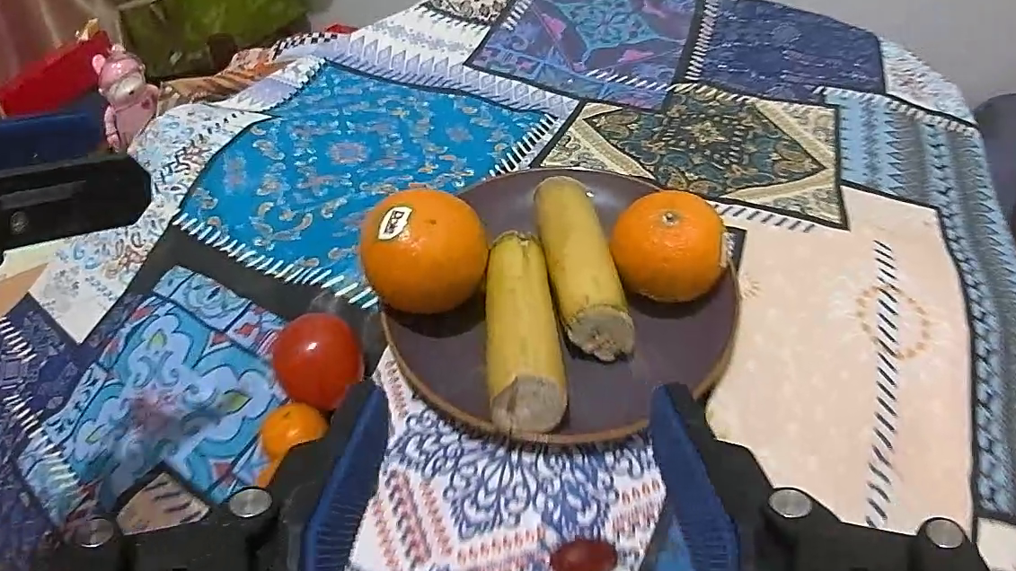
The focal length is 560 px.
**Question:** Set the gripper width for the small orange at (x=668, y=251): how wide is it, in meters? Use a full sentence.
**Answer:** The width of the small orange at (x=668, y=251) is 0.060 meters.

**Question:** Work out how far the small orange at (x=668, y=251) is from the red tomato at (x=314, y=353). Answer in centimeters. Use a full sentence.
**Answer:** A string stretched from the small orange at (x=668, y=251) to the red tomato at (x=314, y=353) would measure 18.2 centimeters.

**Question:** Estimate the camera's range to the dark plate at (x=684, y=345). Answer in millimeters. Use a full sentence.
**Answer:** The dark plate at (x=684, y=345) sits 277 millimeters from the camera.

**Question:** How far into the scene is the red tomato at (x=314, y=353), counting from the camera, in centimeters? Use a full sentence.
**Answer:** The distance from the camera to the red tomato at (x=314, y=353) is 25.3 centimeters.

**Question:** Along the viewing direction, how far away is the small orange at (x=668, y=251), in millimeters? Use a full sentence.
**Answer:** From where the picture was taken, the small orange at (x=668, y=251) is about 274 millimeters away.

